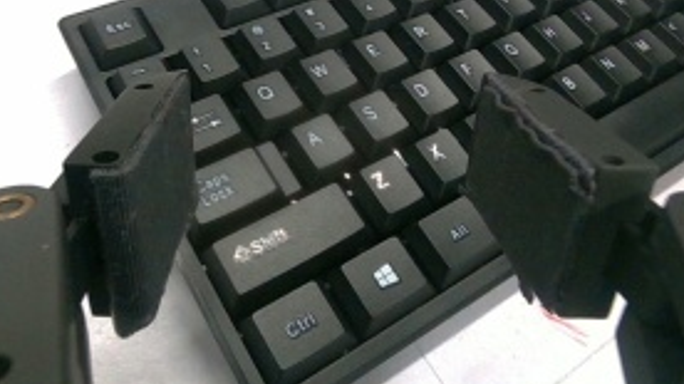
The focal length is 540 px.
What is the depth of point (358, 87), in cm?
15.6
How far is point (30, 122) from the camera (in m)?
0.158
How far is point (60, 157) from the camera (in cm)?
15.4
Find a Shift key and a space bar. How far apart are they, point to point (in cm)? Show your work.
Shift key: pixel (276, 253), depth ≈ 12.7 cm
Space bar: pixel (662, 115), depth ≈ 16.8 cm
Gap across the image ≈ 12.5 cm
Depth gap = 16.8 - 12.7 = 4.1 cm
Distance = √(gap across the image² + depth gap²) = √(12.5² + 4.1²) = 13.2 cm
